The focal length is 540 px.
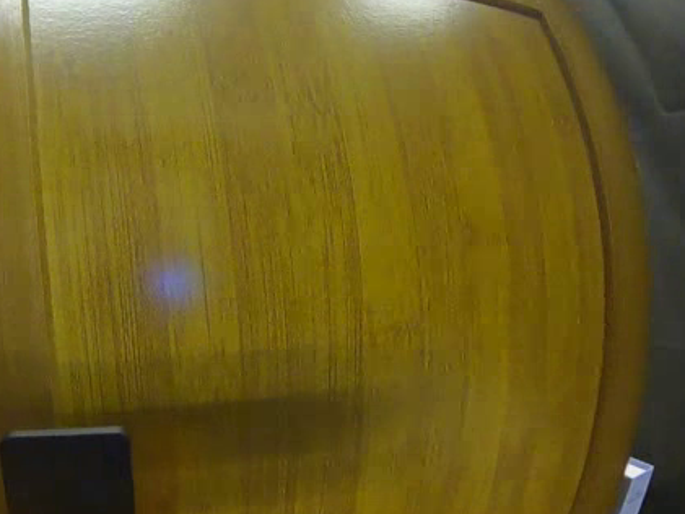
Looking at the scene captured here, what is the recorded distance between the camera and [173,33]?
5.84 inches

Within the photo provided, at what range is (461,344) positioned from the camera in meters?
0.178

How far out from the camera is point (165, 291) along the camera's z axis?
140 millimetres

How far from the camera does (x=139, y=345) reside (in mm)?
136

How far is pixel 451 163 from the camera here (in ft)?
0.586

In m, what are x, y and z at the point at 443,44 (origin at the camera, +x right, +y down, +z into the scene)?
(0.048, -0.089, 0.186)

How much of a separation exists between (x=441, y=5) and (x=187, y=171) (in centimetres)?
13.6

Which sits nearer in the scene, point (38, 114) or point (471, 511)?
point (38, 114)

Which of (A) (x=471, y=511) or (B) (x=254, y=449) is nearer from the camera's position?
(B) (x=254, y=449)

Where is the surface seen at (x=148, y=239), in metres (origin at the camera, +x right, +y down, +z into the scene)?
(-0.054, -0.006, 0.139)

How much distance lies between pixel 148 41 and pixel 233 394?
12.6 centimetres

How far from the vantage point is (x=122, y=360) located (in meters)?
0.134

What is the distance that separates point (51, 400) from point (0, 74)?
0.116 m

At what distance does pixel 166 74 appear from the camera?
146mm

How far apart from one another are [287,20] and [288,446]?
0.156 metres

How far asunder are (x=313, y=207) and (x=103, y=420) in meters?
0.095

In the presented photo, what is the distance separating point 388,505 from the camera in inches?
6.64

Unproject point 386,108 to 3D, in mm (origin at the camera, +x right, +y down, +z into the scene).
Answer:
(19, -55, 171)

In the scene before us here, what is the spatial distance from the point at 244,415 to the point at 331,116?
4.23 inches

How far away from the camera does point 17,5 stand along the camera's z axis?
0.427 feet

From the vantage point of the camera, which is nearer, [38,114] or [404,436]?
[38,114]
